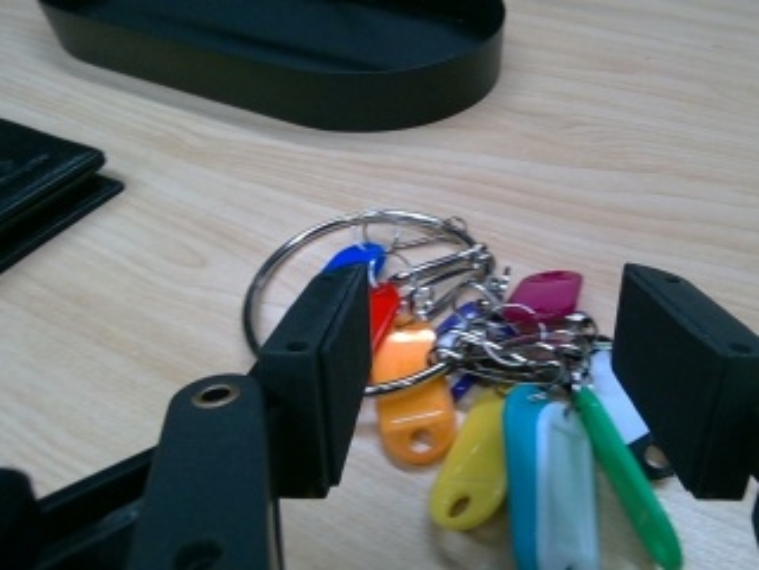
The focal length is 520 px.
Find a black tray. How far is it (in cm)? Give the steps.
Position in the image: (421, 43)
Edge pixels: (98, 65), (499, 65)
Span in pixels = 499 - 98 = 401 px
Actual span ≈ 22.6 cm
Distance from the camera = focal length × actual span / span in pixels = 520 × 22.6 / 401 = 29.3 cm
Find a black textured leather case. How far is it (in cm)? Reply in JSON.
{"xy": [29, 184], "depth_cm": 19.3}
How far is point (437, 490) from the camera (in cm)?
12.9
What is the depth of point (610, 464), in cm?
13.2
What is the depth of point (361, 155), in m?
0.239
